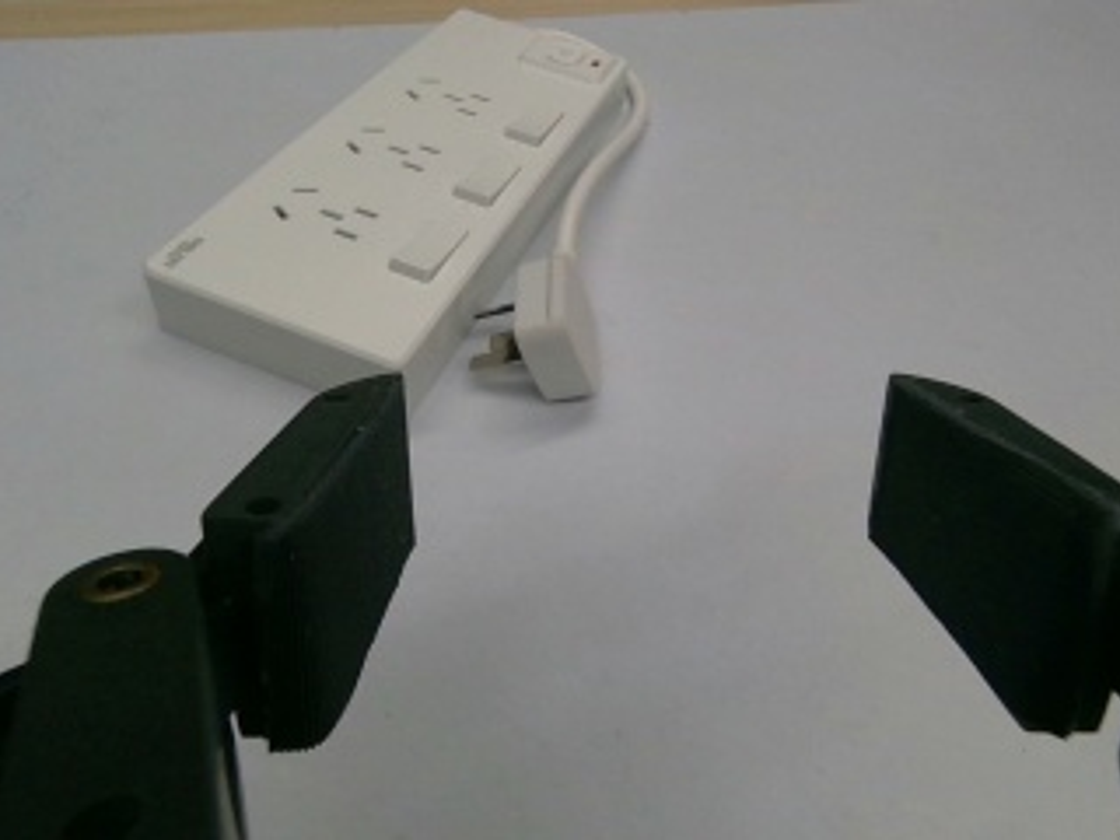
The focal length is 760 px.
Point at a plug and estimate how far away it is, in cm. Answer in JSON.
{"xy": [551, 341], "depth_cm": 21.9}
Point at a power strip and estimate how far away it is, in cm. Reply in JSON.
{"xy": [330, 278], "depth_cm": 22.8}
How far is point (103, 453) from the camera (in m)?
0.21
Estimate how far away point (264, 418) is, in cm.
22.1
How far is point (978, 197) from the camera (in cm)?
36.1
